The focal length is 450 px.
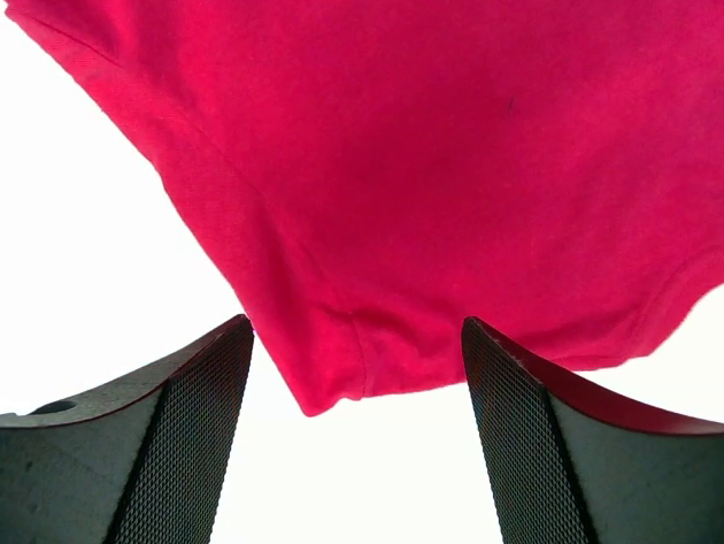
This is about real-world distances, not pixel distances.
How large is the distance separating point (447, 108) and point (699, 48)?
0.099 meters

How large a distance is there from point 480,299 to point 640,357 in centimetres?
9.5

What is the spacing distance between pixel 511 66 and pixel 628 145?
2.39 inches

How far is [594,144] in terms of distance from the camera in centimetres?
18.6

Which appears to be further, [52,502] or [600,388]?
[600,388]

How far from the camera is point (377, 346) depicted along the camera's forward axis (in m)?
0.217

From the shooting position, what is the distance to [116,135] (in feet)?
0.591

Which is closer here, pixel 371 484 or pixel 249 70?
pixel 249 70

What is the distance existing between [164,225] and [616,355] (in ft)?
0.742

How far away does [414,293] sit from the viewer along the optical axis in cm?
20.9

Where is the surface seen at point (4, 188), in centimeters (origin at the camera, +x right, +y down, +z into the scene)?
(-15.0, -3.5, 18.6)

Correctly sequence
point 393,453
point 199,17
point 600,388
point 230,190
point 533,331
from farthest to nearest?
point 393,453 → point 533,331 → point 230,190 → point 199,17 → point 600,388

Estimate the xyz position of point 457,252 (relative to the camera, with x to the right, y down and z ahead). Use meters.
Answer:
(0.043, -0.009, 0.203)

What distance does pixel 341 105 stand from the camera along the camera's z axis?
176mm

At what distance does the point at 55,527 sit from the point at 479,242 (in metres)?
0.176

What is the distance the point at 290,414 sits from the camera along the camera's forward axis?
0.783ft

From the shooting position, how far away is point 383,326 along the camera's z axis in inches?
8.40

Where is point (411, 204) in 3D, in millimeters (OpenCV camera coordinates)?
(21, -29, 193)

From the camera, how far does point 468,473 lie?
10.18 inches

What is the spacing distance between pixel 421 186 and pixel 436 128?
0.024 metres

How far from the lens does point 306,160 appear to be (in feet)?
0.603

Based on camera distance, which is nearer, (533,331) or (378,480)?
(533,331)

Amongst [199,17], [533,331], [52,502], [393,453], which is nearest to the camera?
[52,502]
